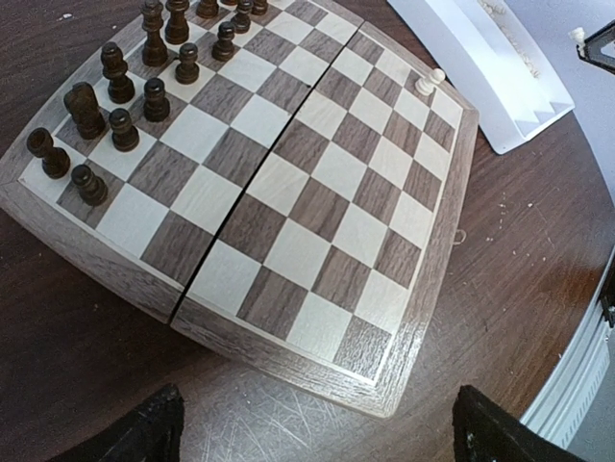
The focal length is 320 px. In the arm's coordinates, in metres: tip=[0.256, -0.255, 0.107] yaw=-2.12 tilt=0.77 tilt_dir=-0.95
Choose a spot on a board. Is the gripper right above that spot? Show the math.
Board: at (276, 220)
Where the gripper would land: (271, 376)
Gap right in the image ≈ 0.000 m
Gap up in the image ≈ 0.084 m
Image right, in the arm's axes = (cos(yaw), sin(yaw)) = (cos(-2.12), sin(-2.12)) = (-0.522, -0.853)
Image up, in the arm's axes = (-sin(yaw), cos(yaw)) = (0.853, -0.522)
Move = gap right × image right + gap up × image up = 0.000 × (-0.522, -0.853) + 0.084 × (0.853, -0.522) = (0.072, -0.044) m
Goal = tip + move = (0.256, -0.255) + (0.072, -0.044) = (0.328, -0.299) m
Distance to move = √(0.072² + (-0.044)²) = 0.084 m
Lined up (within 0.02 m)? 0.084 ≥ 0.02, so no
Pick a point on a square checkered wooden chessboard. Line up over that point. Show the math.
Square checkered wooden chessboard: at (312, 264)
Where the gripper would land: (271, 376)
Gap right in the image ≈ 0.023 m
Gap up in the image ≈ 0.062 m
Image right, in the arm's axes = (cos(yaw), sin(yaw)) = (cos(-2.12), sin(-2.12)) = (-0.522, -0.853)
Image up, in the arm's axes = (-sin(yaw), cos(yaw)) = (0.853, -0.522)
Move = gap right × image right + gap up × image up = 0.023 × (-0.522, -0.853) + 0.062 × (0.853, -0.522) = (0.041, -0.052) m
Goal = tip + move = (0.256, -0.255) + (0.041, -0.052) = (0.297, -0.307) m
Distance to move = √(0.041² + (-0.052)²) = 0.066 m
Lined up already (within 0.02 m)? 0.066 ≥ 0.02, so no
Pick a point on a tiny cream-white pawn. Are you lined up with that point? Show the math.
Tiny cream-white pawn: at (426, 86)
Where the gripper would land: (271, 376)
Gap right in the image ≈ 0.117 m
Gap up in the image ≈ 0.216 m
Image right, in the arm's axes = (cos(yaw), sin(yaw)) = (cos(-2.12), sin(-2.12)) = (-0.522, -0.853)
Image up, in the arm's axes = (-sin(yaw), cos(yaw)) = (0.853, -0.522)
Move = gap right × image right + gap up × image up = 0.117 × (-0.522, -0.853) + 0.216 × (0.853, -0.522) = (0.123, -0.213) m
Goal = tip + move = (0.256, -0.255) + (0.123, -0.213) = (0.379, -0.468) m
Distance to move = √(0.123² + (-0.213)²) = 0.246 m
Lined up (within 0.02 m)? 0.246 ≥ 0.02, so no
